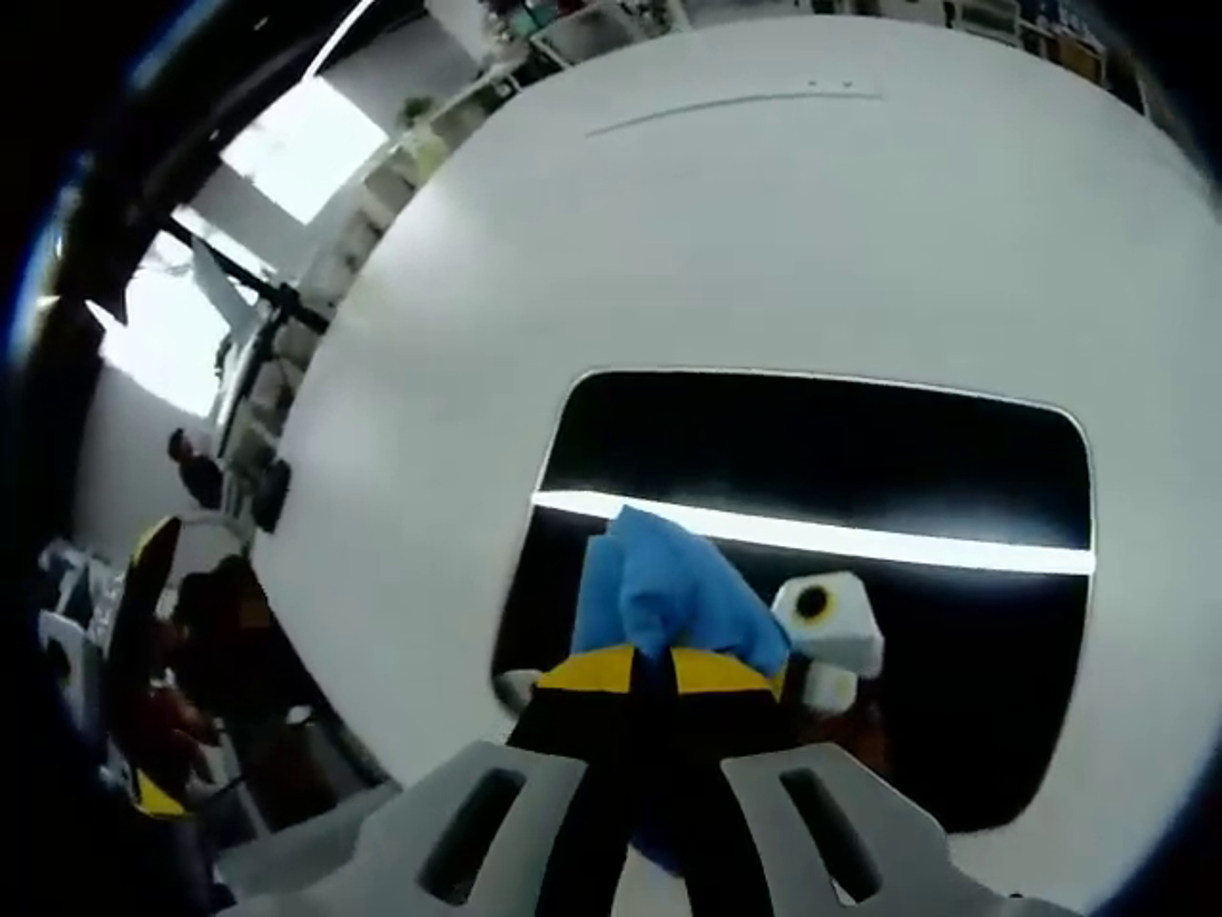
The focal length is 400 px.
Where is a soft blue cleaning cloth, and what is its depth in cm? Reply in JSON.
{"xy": [659, 591], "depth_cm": 11.2}
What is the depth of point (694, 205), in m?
0.21
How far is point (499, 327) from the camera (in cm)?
24.3
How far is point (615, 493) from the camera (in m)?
0.16
